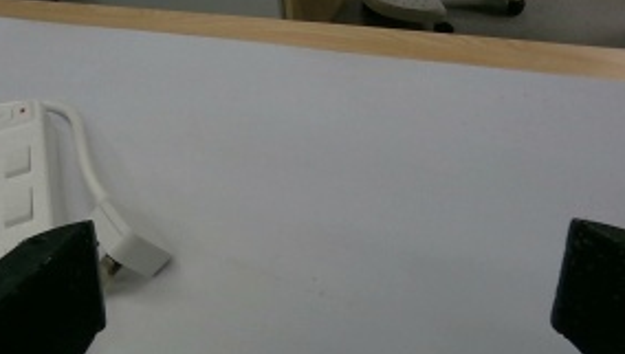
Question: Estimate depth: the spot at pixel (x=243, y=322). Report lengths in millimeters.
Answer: approx. 213 mm

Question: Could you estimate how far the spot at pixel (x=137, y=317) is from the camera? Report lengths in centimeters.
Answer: approx. 21.6 cm

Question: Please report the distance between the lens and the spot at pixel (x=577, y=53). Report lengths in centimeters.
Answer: approx. 42.2 cm

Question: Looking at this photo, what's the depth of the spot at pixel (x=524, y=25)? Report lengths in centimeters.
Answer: approx. 179.8 cm

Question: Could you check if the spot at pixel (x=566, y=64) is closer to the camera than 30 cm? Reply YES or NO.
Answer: NO

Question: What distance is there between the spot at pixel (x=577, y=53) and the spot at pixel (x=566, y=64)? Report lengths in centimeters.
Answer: approx. 2.5 cm

